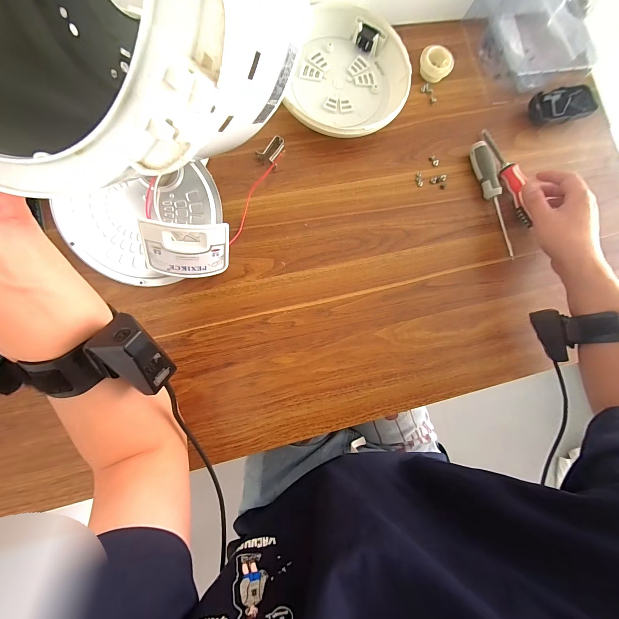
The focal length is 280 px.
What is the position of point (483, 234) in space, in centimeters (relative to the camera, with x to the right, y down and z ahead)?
(27.6, -11.9, 44.4)

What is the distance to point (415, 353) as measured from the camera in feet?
1.315

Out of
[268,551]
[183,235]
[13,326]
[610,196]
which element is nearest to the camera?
[13,326]

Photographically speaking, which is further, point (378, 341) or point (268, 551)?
point (378, 341)

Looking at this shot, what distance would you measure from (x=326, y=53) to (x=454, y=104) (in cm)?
22.8

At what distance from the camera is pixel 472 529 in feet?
0.758

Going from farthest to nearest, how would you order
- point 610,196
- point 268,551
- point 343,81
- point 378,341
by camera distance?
1. point 610,196
2. point 343,81
3. point 378,341
4. point 268,551

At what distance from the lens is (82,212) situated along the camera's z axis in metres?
0.331

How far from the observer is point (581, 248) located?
14.07 inches

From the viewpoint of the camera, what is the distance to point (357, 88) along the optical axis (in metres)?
0.439

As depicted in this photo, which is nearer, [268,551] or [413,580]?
[413,580]

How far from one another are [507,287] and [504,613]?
402 millimetres

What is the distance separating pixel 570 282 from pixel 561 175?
159 mm

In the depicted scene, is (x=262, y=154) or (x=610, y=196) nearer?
(x=262, y=154)

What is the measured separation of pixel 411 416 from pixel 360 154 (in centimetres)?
43.9

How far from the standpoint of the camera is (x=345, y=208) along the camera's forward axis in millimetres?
420

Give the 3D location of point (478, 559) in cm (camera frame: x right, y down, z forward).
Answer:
(12.3, 18.1, 20.3)

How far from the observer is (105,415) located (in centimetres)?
23.3

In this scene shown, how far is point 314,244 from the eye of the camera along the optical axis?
40.7 cm

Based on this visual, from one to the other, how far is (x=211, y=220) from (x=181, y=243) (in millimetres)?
56

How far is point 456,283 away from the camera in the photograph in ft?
1.400

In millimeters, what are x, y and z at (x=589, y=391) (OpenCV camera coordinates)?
(370, 108, 370)

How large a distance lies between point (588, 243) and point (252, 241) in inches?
17.12
